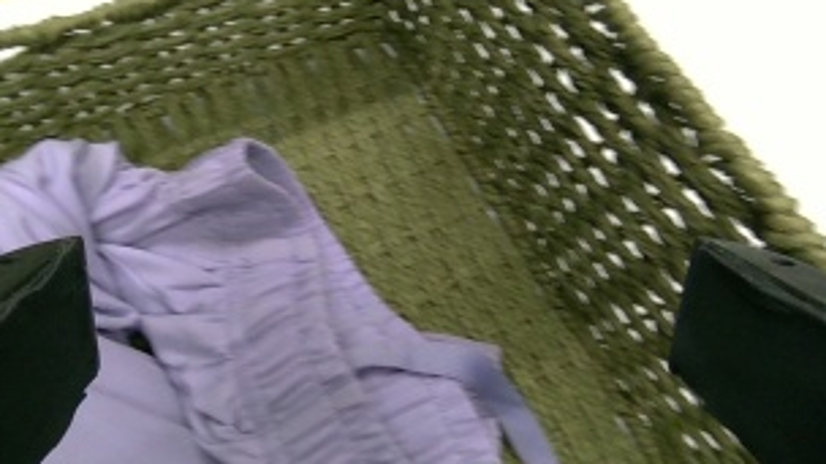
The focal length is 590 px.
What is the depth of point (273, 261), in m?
0.211
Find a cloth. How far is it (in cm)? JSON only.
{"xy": [340, 424], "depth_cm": 16.4}
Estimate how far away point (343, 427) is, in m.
0.164
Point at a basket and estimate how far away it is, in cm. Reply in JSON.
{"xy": [425, 50], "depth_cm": 26.7}
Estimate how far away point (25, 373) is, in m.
0.072
